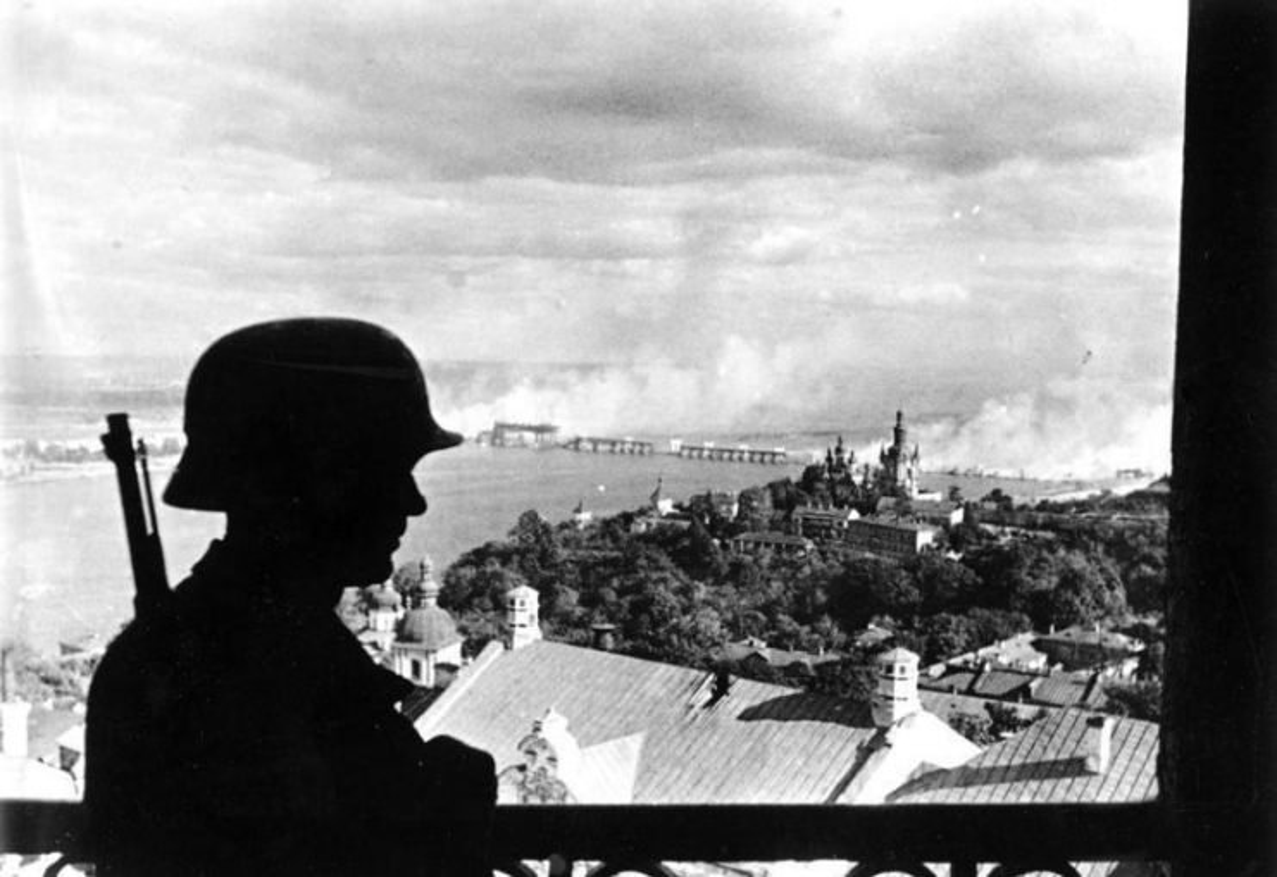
Which of the rifle barrel and the surface at column 1274, row 748 is at the greater distance from the camera?
The surface at column 1274, row 748.
Depth reading at the surface at column 295, row 359, in meters?
About 1.94 m.
distance camera the soldier's helmet
Use meters.
About 1.93 m.
Give me the range from the camera to the surface at column 264, row 467. Use meters.
About 1.93 m.
Please tell me the depth of the surface at column 223, row 474 as seen from the camera. Use meters.
About 1.93 m.
